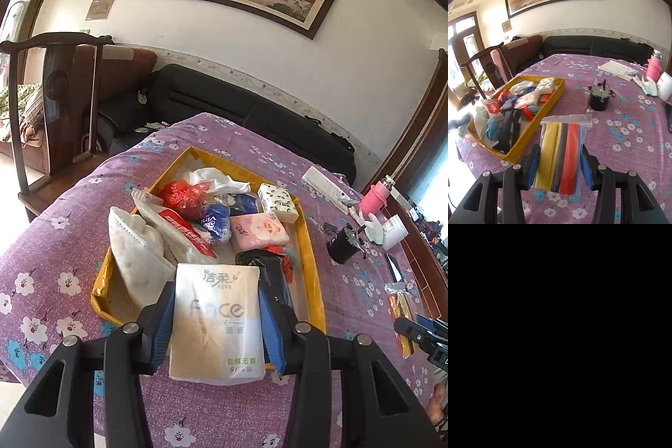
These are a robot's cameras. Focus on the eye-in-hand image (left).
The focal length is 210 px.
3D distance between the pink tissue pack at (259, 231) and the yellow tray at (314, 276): 9.6 cm.
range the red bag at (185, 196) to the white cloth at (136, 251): 11.1 cm.
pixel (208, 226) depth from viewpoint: 24.9 cm.
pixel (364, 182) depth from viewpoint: 182.0 cm.
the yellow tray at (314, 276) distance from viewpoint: 25.4 cm.
